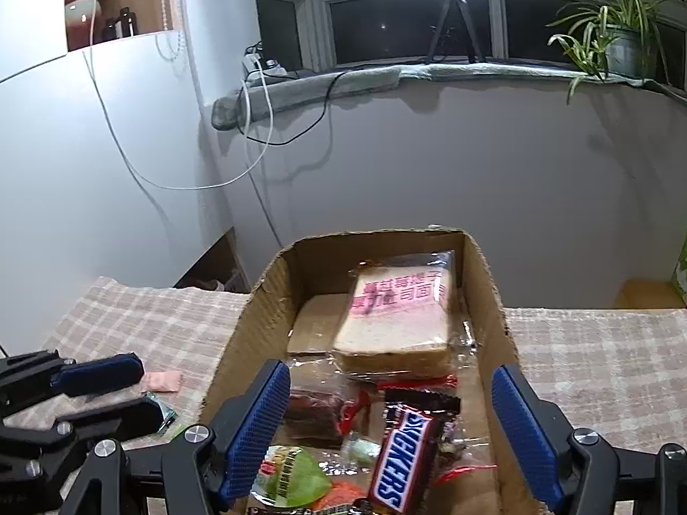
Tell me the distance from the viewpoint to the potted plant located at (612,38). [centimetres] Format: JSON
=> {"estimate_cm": 33.6}
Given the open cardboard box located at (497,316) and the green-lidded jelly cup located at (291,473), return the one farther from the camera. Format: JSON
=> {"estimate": "open cardboard box"}
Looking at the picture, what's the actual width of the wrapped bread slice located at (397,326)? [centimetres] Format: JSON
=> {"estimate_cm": 7.8}
